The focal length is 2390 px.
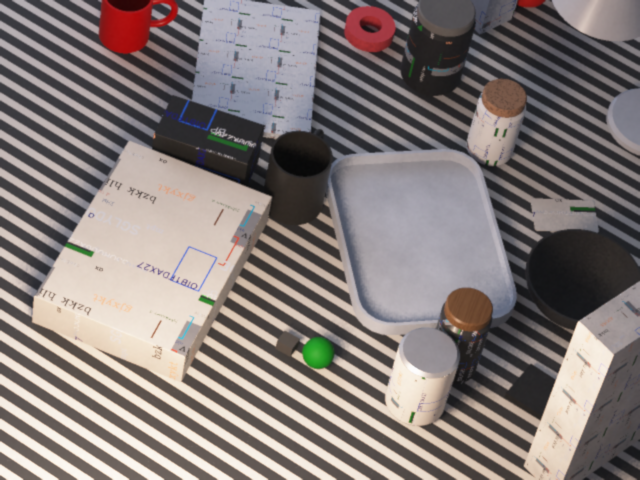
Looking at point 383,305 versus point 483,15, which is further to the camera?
point 483,15

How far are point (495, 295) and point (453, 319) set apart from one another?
0.199 m

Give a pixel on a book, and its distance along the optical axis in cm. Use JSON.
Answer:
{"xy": [258, 63], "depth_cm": 322.7}

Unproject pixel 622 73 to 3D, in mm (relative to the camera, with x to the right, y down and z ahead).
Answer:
(421, -232, 3324)

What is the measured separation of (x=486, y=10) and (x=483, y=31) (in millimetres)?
46

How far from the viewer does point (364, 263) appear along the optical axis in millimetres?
3048

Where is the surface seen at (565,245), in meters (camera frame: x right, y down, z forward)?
(0.316, 0.007, 3.071)

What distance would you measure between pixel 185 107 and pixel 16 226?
0.267 meters

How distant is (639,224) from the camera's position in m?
3.157

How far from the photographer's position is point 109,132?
312.8 centimetres

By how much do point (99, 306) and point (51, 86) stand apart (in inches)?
16.05

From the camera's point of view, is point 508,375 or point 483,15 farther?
point 483,15

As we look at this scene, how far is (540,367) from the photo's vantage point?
2.988 meters

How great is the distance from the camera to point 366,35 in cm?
327.4

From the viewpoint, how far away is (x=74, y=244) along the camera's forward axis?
2.938 m

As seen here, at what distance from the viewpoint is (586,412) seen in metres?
2.731

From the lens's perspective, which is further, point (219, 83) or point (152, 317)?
point (219, 83)

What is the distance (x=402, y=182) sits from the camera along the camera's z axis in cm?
314.1

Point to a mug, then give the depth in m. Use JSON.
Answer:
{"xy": [298, 176], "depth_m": 3.002}
